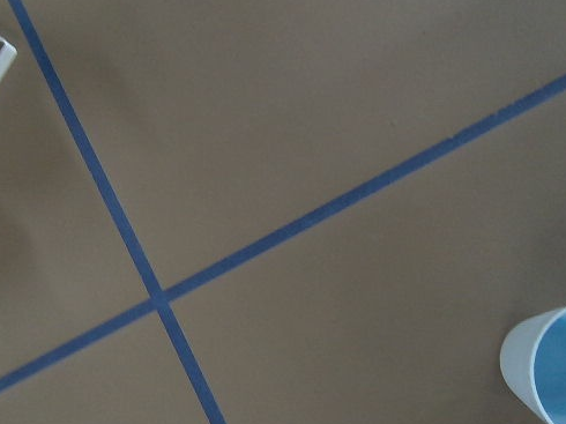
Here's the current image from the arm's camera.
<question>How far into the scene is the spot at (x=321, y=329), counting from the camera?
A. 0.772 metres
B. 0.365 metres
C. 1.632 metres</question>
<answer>B.</answer>
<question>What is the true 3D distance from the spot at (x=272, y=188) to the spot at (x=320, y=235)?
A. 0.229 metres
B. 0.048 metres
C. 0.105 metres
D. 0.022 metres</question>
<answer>B.</answer>
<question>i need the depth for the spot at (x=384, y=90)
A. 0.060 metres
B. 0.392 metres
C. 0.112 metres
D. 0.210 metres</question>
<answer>B.</answer>
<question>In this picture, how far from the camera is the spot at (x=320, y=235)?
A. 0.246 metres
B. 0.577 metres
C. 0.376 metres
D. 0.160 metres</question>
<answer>C.</answer>
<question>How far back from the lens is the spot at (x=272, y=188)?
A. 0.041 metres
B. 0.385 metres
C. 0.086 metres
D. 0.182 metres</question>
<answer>B.</answer>
